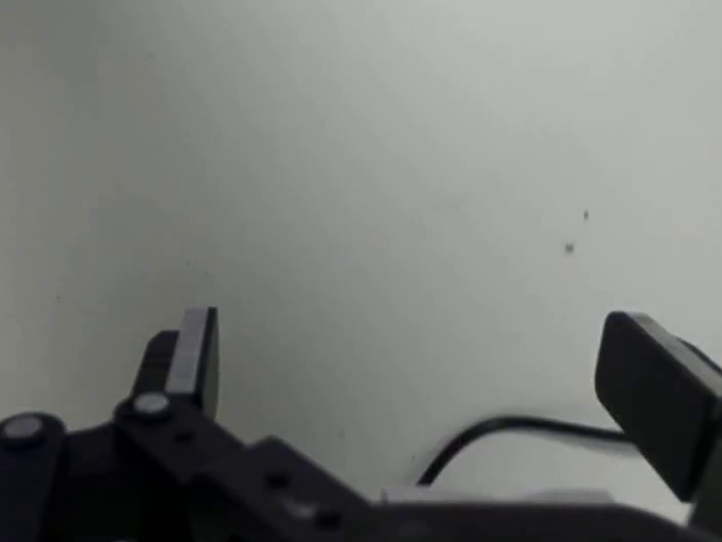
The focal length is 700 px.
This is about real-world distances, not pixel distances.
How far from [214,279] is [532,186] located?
0.531 ft

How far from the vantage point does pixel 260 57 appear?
0.302 m

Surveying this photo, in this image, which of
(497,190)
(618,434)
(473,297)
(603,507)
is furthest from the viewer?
(618,434)

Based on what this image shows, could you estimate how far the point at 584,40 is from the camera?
329mm

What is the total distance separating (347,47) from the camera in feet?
1.013

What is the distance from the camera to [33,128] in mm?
294

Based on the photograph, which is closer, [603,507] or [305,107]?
[603,507]

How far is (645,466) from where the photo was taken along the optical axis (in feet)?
1.468

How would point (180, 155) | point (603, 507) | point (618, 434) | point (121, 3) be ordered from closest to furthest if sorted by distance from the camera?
point (603, 507)
point (121, 3)
point (180, 155)
point (618, 434)

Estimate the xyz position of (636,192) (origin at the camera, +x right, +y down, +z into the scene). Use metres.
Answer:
(0.134, -0.040, 0.368)

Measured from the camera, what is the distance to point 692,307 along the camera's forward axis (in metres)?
0.404

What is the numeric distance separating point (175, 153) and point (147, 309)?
82mm

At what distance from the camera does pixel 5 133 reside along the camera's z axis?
293 mm

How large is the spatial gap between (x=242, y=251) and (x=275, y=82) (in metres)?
0.083

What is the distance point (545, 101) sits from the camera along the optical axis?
0.338m

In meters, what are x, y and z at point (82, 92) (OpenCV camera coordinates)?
(-0.122, -0.078, 0.292)

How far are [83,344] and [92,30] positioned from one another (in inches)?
6.05

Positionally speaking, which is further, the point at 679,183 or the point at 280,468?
the point at 679,183

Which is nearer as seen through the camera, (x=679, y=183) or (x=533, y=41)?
(x=533, y=41)

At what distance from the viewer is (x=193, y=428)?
105 mm

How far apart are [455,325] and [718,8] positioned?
0.619 feet

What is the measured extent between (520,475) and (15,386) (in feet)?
0.950

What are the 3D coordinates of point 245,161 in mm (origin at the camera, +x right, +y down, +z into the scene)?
(-54, -51, 320)
